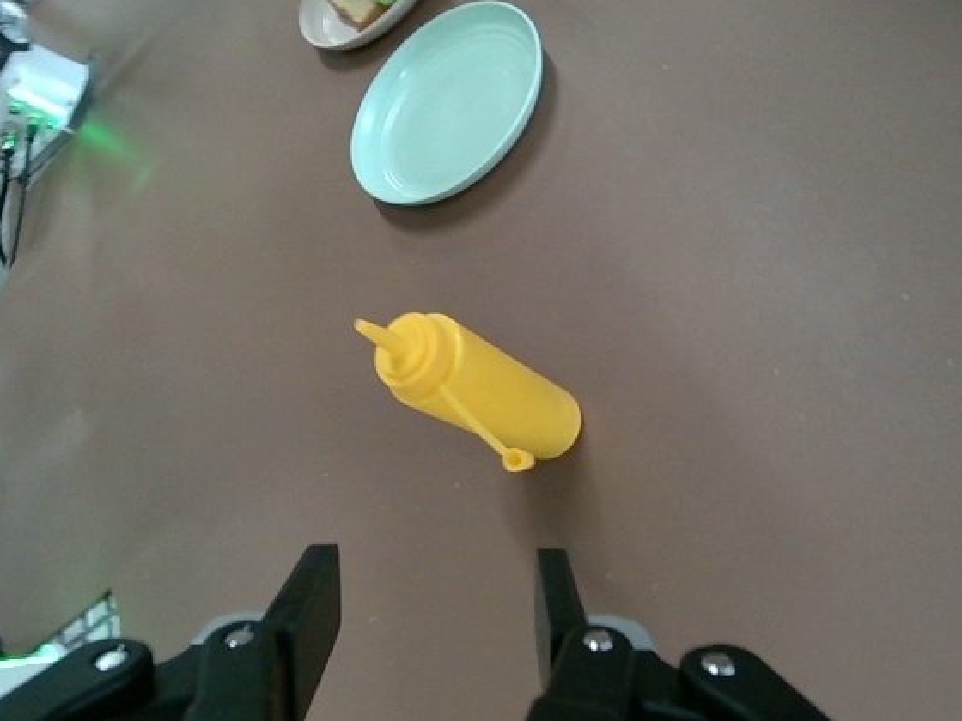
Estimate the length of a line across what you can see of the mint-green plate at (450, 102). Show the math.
True size ≈ 19.6 cm
Edges: (365, 187), (531, 21)
Size in the image = sqrt((531 - 365)^2 + (187 - 21)^2) = 235 px
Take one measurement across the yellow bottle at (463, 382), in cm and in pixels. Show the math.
True size ≈ 4.6 cm
Edges: (441, 419), (489, 343)
Size in the image = sqrt((489 - 441)^2 + (419 - 343)^2) = 90 px
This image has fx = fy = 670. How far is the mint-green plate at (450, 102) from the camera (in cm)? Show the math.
Depth = focal length * true size / size in the image = 670 * 19.6 / 235 = 55.9 cm
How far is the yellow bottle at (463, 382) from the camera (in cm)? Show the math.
Depth = focal length * true size / size in the image = 670 * 4.6 / 90 = 34.2 cm
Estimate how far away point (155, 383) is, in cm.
71.0
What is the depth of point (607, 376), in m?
0.418
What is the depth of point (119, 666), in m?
0.105
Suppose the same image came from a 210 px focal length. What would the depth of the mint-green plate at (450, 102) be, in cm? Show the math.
Depth = focal length * true size / size in the image = 210 * 19.6 / 235 = 17.5 cm
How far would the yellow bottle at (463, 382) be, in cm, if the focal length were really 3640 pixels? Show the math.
Depth = focal length * true size / size in the image = 3640 * 4.6 / 90 = 186.0 cm
